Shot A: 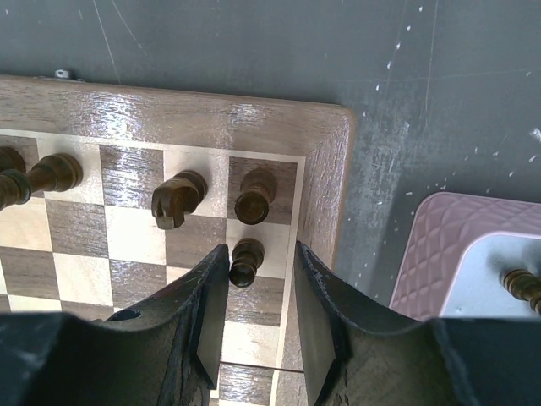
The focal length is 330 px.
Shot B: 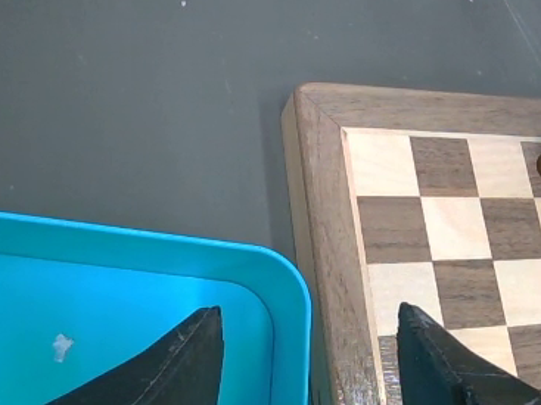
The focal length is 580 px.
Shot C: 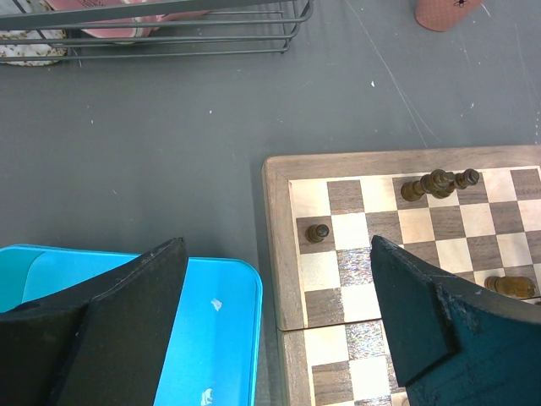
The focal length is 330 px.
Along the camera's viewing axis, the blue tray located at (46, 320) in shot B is 0.219m out.
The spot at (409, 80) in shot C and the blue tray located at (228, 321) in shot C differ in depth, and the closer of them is the blue tray located at (228, 321) in shot C.
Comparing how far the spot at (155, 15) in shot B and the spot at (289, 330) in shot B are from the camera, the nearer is the spot at (289, 330) in shot B.
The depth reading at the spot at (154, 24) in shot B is 0.280m.
